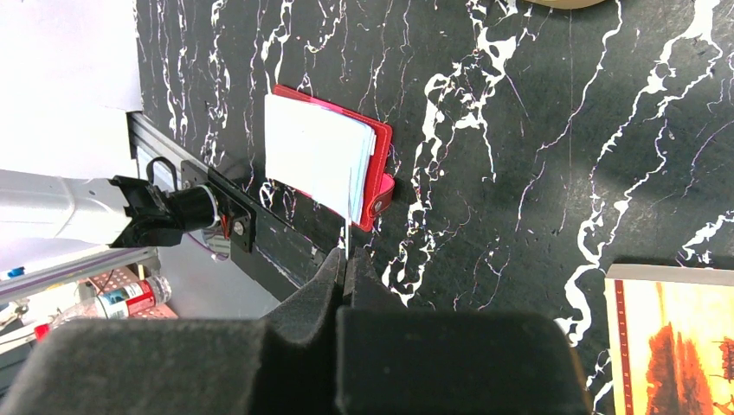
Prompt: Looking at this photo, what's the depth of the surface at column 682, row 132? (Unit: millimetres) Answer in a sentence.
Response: The surface at column 682, row 132 appears at a camera distance of 196 millimetres.

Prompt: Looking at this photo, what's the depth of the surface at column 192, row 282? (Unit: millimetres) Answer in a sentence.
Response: The surface at column 192, row 282 appears at a camera distance of 716 millimetres.

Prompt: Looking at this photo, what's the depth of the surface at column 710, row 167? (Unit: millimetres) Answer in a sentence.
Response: The surface at column 710, row 167 appears at a camera distance of 193 millimetres.

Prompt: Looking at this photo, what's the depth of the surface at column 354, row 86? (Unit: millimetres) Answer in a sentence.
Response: The surface at column 354, row 86 appears at a camera distance of 334 millimetres.

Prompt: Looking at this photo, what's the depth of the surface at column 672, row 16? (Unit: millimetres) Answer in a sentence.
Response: The surface at column 672, row 16 appears at a camera distance of 188 millimetres.

